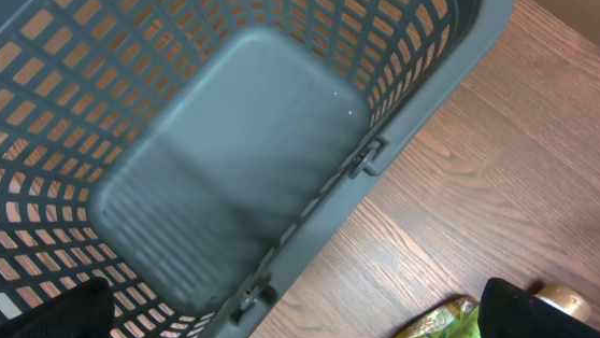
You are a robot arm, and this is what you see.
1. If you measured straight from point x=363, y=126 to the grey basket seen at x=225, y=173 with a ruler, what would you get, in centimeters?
Approx. 19.5 centimeters.
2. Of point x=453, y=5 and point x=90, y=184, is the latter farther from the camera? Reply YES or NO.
YES.
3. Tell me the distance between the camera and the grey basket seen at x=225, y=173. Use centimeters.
Approx. 46.3 centimeters.
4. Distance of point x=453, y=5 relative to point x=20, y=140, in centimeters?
Approx. 40.2 centimeters.
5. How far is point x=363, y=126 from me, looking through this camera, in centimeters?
Approx. 46.9 centimeters.
